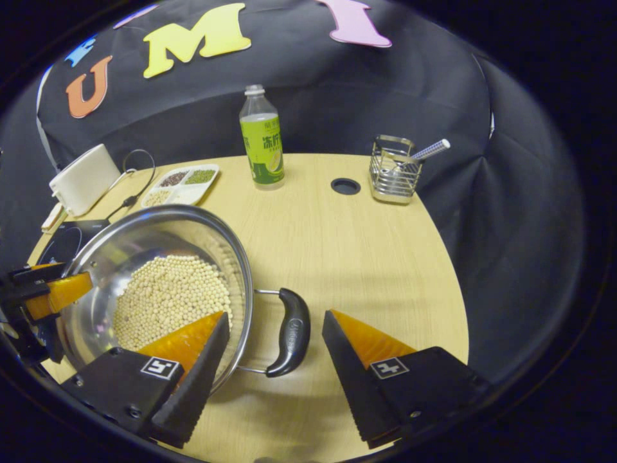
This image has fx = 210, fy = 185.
Q1. Less than 0.09 m from the camera: is that where the pot @ (137,238) is? Answer yes or no.
A1. No.

Q2. Less than 0.1 m from the camera: is that where the surface at (186,273) is? Answer yes or no.
A2. No.

Q3. Less than 1 m from the camera: is that where the surface at (141,177) is? Answer yes or no.
A3. Yes.

